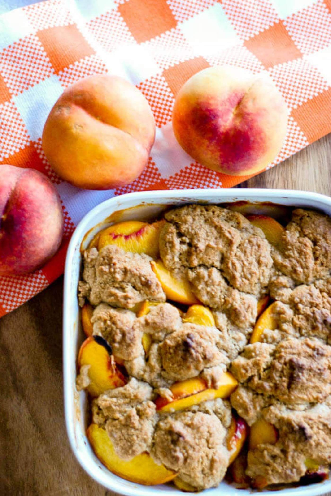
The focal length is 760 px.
- Check which of the peach slice with red skin at x=127, y=467 and the spot at pixel x=285, y=11 is farther from the camera.
- the spot at pixel x=285, y=11
- Camera distance of the whole peach at x=229, y=120 (centimetres)?
- 50.2 cm
- How much distance separates the camera from the cinnamon-speckled dough at x=216, y=249 (centimetres)?
- 49.1 cm
- How far do you reckon the cinnamon-speckled dough at x=216, y=249 is from the peach slice with red skin at x=127, y=467 (centimetres)?
- 14.9 cm
- Camera-to-spot at pixel x=317, y=315 range (centimetres)?
- 48.5 cm
- What's the z-distance of the spot at pixel x=141, y=276 from the camera (centimetres)?
- 48.4 cm
